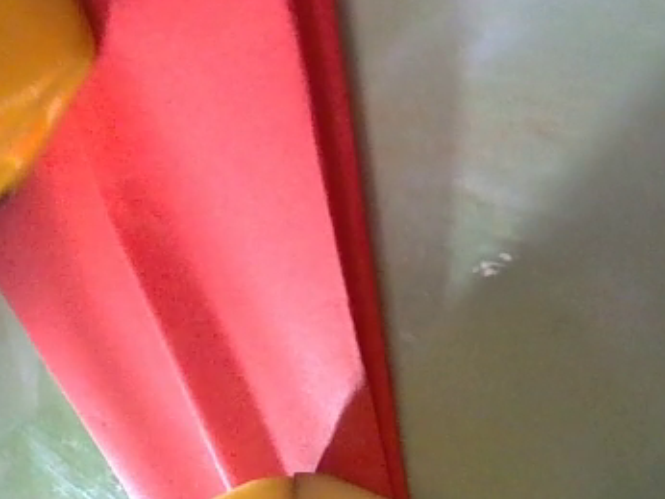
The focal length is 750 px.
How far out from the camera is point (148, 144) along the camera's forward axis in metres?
0.092

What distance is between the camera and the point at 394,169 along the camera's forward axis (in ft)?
0.229

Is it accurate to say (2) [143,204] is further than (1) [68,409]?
No

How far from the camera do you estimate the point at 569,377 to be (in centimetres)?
6.5

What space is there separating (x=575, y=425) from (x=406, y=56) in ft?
0.115

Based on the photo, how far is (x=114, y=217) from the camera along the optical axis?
10.3 cm

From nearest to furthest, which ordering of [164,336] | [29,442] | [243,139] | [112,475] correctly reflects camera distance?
[243,139] < [164,336] < [112,475] < [29,442]

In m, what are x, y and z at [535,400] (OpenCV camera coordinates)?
(0.018, 0.013, 0.068)

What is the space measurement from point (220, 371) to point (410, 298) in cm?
3.5

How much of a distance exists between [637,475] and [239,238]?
47 mm

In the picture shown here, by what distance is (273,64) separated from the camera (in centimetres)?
7.3

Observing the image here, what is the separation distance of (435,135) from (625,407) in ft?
0.090

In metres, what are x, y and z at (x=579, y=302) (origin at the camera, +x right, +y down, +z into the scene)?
(0.020, 0.004, 0.062)

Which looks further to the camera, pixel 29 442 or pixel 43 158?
pixel 29 442

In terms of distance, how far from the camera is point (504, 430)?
7.2 centimetres

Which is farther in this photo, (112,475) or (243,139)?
(112,475)

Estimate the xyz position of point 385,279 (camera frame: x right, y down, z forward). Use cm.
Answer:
(0.5, 0.3, 7.5)

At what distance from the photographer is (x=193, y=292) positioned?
97 mm

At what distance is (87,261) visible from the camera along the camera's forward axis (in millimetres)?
112

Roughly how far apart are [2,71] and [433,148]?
1.95 inches

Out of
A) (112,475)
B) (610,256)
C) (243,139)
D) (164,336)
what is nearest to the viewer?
(610,256)

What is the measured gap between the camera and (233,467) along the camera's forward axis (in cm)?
10.3
